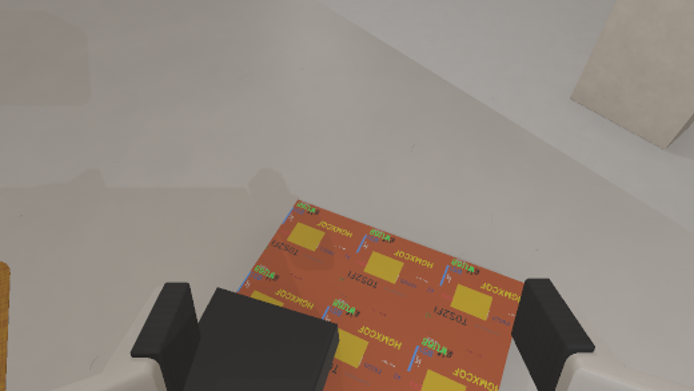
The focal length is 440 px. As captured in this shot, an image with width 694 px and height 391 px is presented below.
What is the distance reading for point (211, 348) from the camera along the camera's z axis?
0.201m

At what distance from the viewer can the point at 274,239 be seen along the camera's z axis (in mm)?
266

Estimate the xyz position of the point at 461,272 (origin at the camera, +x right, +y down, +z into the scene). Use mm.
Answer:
(64, 44, 249)

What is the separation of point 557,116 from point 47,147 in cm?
172.5

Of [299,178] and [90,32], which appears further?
[90,32]

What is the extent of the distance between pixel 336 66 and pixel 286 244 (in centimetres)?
20.1

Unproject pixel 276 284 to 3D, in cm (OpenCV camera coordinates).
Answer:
(-4.0, 5.1, 24.7)

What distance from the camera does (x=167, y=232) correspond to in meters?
0.291

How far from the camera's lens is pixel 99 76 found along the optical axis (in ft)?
1.311

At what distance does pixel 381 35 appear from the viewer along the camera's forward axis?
2.071 meters

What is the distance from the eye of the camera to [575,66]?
1.884 meters

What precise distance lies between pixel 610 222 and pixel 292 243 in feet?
0.669

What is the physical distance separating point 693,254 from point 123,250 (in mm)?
357

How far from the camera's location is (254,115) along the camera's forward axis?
360mm

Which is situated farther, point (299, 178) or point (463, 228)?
point (299, 178)

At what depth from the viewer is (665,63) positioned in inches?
56.26
